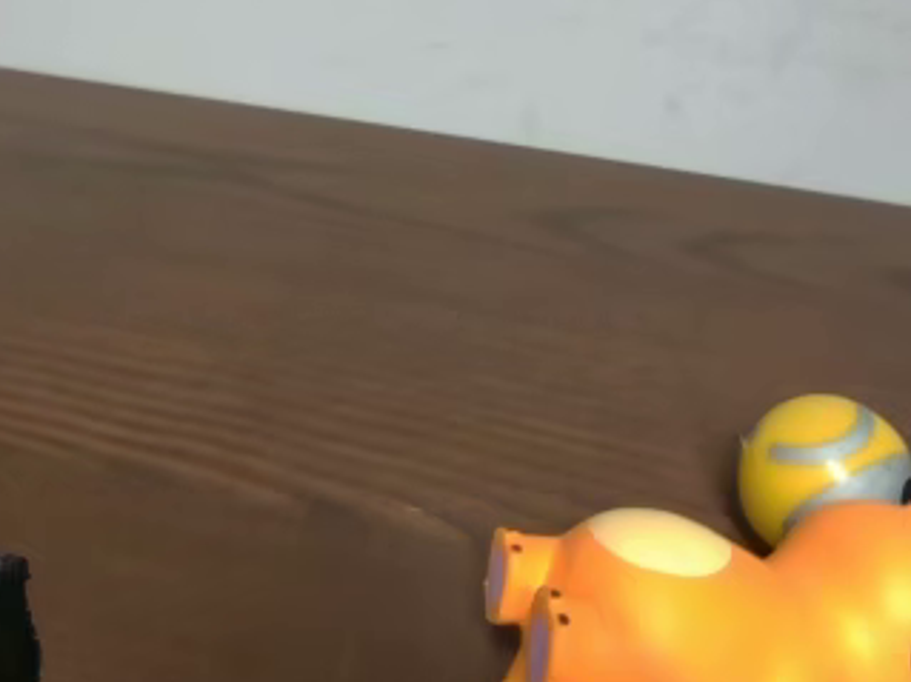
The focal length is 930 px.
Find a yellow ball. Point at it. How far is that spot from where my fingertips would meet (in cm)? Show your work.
Where the fingertips would meet: pixel (454, 607), depth ~ 9.5 cm
Yellow ball: pixel (829, 457), depth ~ 29.9 cm
Forward = object depth - fingertip depth = 29.9 - 9.5 = 20.4 cm
Right of the fingertips ~ 11.9 cm
Down from the fingertips ~ 2.4 cm
Total distance = sqrt(forward**2 + right**2 + down**2) = sqrt(20.4**2 + 11.9**2 + 2.4**2) = 23.7 cm
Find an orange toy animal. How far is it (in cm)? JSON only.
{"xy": [701, 649], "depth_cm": 22.0}
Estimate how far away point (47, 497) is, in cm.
32.3
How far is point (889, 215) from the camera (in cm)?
58.3
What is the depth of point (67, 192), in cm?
51.1
